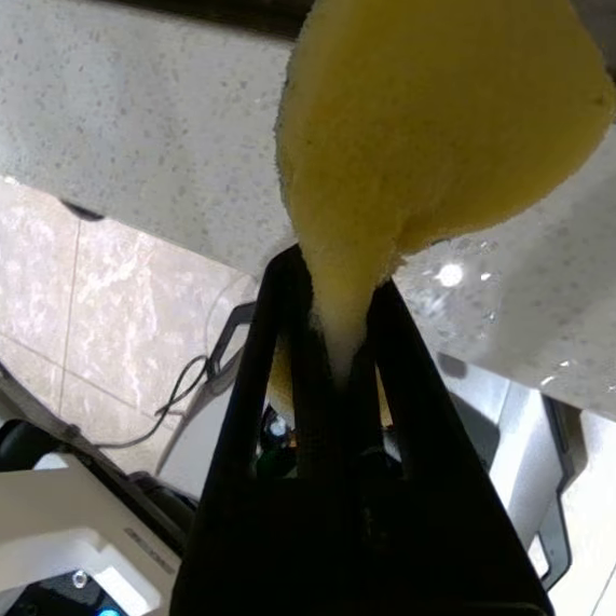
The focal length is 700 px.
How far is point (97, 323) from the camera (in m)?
1.65
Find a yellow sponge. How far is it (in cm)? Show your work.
Pixel: (435, 94)
Opposite edges: (305, 21), (491, 227)
Size in the image = sqrt((491 - 305)^2 + (227 - 21)^2) = 278 px
Physical size: about 4.2 cm
Depth = focal length * physical size / size in the image = 700 * 4.2 / 278 = 10.6 cm
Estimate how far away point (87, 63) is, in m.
0.34
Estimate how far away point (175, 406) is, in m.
1.56
